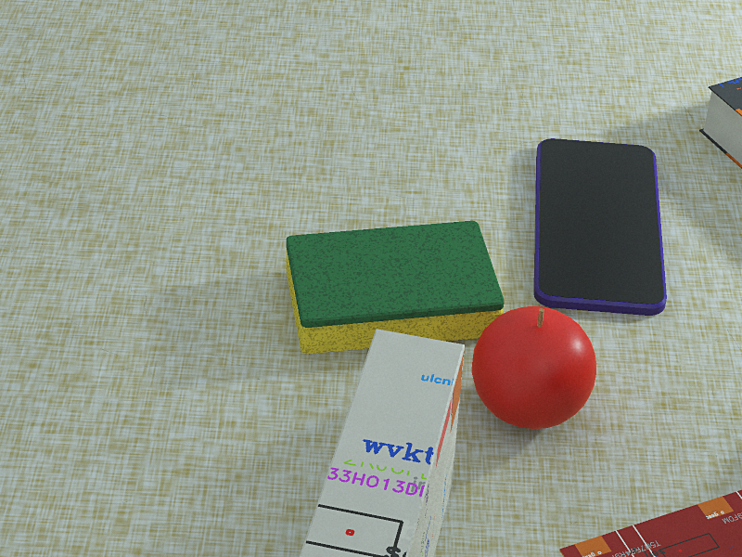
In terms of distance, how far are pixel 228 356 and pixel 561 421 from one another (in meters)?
0.18

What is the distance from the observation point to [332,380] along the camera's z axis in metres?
0.79

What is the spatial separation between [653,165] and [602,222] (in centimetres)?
6.6

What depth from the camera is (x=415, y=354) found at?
2.209 feet

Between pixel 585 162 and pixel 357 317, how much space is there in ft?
0.69

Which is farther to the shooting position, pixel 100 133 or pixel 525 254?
pixel 100 133

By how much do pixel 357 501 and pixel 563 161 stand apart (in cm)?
37.5

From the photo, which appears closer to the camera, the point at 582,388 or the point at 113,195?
the point at 582,388

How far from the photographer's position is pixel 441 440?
649 millimetres

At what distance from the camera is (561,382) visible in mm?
736

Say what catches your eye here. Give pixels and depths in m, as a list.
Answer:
- sponge (390,284): 0.812 m

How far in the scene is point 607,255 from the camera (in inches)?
33.93

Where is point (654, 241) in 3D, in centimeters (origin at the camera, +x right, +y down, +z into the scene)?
(16.0, -2.1, 87.2)

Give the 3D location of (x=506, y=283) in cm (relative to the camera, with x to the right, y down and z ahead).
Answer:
(7.5, 0.3, 85.4)

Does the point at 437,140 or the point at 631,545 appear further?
the point at 437,140

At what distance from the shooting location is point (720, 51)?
1.04 metres

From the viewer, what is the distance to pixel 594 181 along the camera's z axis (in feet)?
3.00

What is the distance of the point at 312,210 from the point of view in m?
0.90
